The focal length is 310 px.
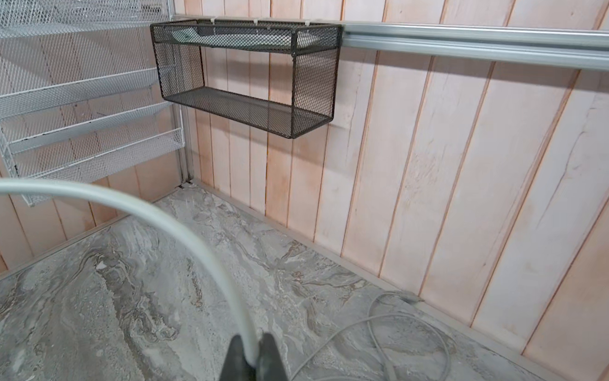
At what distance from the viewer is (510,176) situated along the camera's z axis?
45.3 centimetres

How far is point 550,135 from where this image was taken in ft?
1.36

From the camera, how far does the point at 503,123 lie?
17.12 inches

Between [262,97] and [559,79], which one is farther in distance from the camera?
[262,97]

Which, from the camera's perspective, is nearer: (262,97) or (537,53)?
(537,53)

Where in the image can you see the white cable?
[116, 194]

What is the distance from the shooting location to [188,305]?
495mm

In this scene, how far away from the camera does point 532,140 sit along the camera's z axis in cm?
42.6

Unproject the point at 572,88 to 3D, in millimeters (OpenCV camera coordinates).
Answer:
(284, -105, 390)

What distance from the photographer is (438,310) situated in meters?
0.55

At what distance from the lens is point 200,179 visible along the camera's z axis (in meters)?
0.85

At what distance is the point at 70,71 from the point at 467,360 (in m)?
0.81

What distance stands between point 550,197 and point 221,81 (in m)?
0.59

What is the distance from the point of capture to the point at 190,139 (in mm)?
814

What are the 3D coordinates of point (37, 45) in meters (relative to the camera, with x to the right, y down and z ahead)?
(-0.484, -0.247, 0.477)

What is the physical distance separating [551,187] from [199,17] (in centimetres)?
63.9

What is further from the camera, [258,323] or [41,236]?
[41,236]

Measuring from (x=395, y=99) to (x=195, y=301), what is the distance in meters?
0.44
